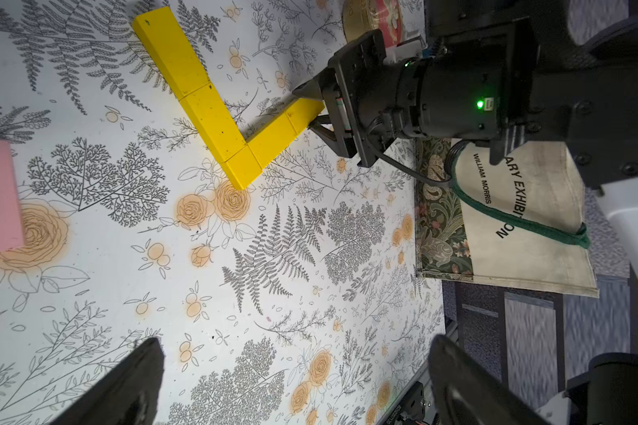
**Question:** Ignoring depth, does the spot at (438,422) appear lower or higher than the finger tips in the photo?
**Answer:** The spot at (438,422) is lower in the photo.

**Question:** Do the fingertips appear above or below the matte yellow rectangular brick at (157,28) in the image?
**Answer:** The fingertips appear below the matte yellow rectangular brick at (157,28) in the image.

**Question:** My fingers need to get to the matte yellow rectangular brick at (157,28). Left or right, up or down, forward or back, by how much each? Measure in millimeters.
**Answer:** That's 104 millimeters to the left, 100 millimeters up and 179 millimeters forward.

